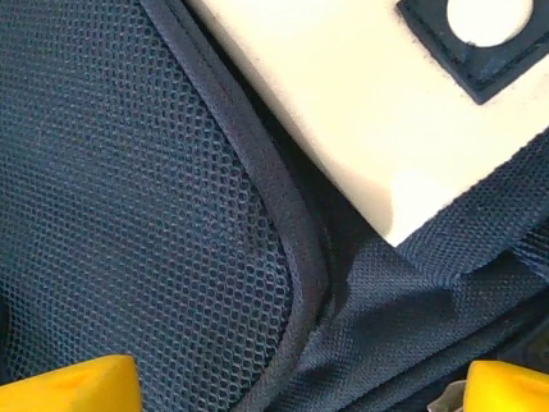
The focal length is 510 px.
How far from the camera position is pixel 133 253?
11.9cm

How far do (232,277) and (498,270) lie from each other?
0.170 feet

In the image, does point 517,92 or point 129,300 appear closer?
point 517,92

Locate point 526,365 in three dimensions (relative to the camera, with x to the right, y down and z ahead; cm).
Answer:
(4.5, 2.9, 8.9)

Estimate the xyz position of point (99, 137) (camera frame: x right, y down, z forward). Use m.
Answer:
(-0.041, -0.016, 0.121)

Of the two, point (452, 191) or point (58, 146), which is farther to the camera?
point (58, 146)

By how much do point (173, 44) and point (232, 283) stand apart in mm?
53

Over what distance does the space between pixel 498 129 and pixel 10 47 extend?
12.4 cm

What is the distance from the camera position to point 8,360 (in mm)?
137

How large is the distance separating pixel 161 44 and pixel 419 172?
63mm

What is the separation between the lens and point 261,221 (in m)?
0.103

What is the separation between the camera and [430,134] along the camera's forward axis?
0.286 feet

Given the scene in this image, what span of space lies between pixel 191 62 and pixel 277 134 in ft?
0.080

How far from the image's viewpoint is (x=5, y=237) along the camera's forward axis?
0.461 feet

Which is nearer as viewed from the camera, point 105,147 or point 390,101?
point 390,101

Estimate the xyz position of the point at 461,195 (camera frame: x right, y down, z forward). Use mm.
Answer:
(32, -2, 86)

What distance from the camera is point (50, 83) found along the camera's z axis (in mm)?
128

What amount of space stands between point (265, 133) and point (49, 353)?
8.1 cm

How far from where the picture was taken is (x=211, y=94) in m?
0.106

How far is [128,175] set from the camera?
11.8 cm

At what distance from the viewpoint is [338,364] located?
10.4 cm
